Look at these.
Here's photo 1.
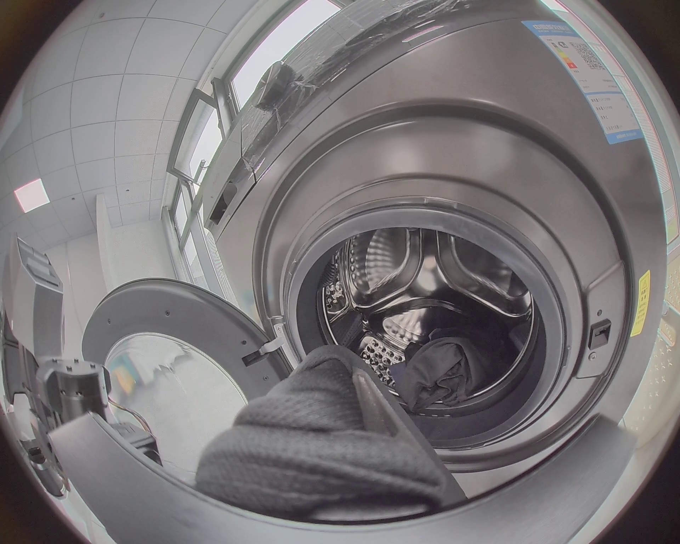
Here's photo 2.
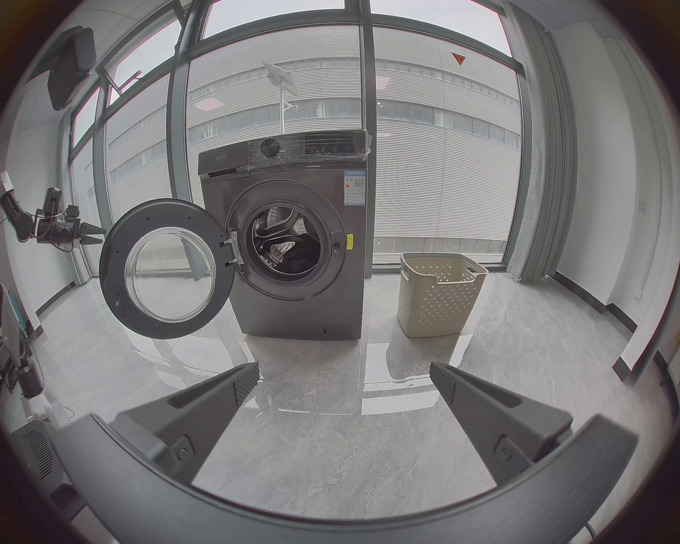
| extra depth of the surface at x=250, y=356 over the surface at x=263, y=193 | 0.178 m. |
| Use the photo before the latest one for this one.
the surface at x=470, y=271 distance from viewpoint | 0.350 m. |
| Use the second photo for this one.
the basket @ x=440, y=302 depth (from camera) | 0.726 m. |
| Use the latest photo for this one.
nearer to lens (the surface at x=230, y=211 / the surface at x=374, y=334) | The surface at x=230, y=211. |
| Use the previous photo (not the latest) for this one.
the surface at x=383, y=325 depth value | 0.523 m. |
